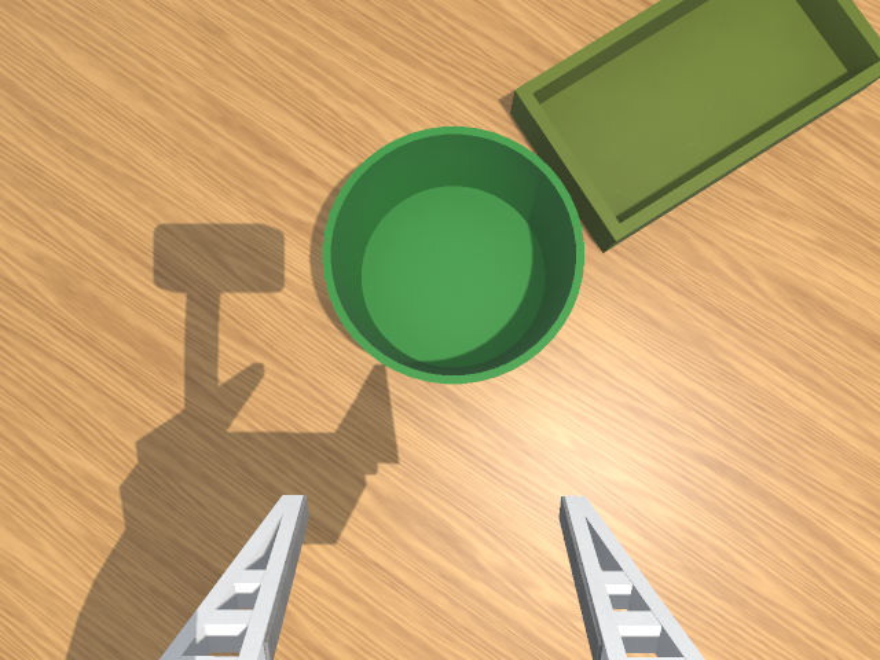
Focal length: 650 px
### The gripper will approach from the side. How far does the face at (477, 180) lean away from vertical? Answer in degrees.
10°

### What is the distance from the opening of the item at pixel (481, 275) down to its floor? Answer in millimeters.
64 mm

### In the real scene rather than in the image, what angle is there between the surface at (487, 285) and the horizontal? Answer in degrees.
0°

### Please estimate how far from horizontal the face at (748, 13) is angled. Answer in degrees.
0°

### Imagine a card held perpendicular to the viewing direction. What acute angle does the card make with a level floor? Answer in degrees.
6°

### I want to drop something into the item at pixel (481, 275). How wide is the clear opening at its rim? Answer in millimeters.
124 mm

